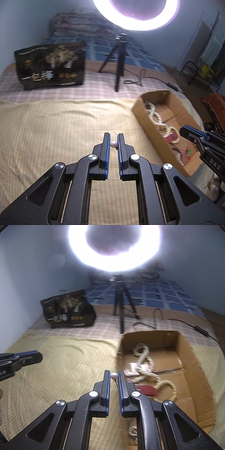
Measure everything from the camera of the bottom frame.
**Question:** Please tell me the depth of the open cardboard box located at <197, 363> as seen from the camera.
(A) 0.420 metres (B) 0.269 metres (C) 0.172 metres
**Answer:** (C) 0.172 metres

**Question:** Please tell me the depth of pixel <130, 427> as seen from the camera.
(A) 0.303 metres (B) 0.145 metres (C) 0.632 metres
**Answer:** (B) 0.145 metres

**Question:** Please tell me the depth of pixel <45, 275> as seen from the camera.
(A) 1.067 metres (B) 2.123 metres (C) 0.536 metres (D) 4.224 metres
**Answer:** (C) 0.536 metres

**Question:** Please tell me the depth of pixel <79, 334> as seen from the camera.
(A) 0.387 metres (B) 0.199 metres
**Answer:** (A) 0.387 metres

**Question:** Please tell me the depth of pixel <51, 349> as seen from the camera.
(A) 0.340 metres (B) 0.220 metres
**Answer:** (A) 0.340 metres

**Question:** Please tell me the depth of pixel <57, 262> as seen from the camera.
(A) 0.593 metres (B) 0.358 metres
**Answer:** (A) 0.593 metres

